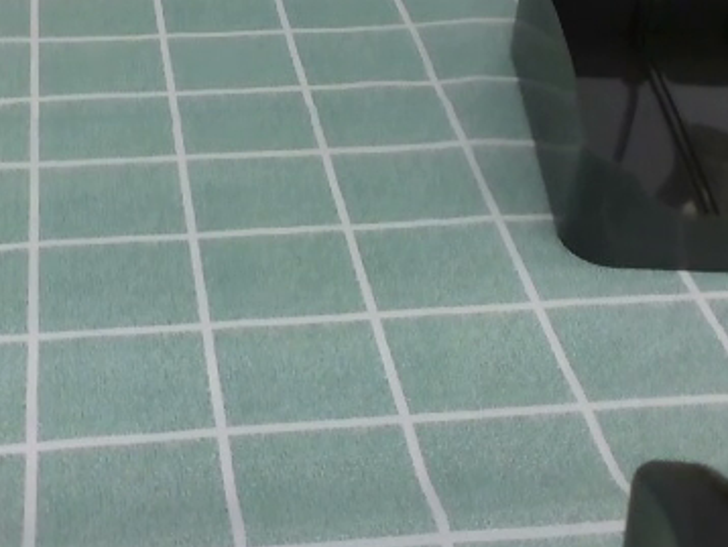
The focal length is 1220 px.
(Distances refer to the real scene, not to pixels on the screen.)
**Question:** I'd like to know the distance between the point at <428, 1> and the point at <426, 472>.
**Answer:** 24.1 centimetres.

**Question:** I'd like to know the distance between the point at <88, 198> and the point at <503, 49>.
**Answer:** 17.9 centimetres.

**Question:** I'd like to know the distance between the point at <533, 175> and the point at <226, 62>.
**Answer:** 12.2 centimetres.

**Question:** Can you tell how far the point at <428, 1> is from the camera?
**Answer:** 49.9 centimetres.

**Question:** How far away does the point at <533, 175> sit from the point where this was shot?
**Answer:** 42.0 centimetres.

**Question:** In this photo, does the point at <426, 472> lie less than 40 centimetres from the point the shot was taken from?
**Answer:** Yep.

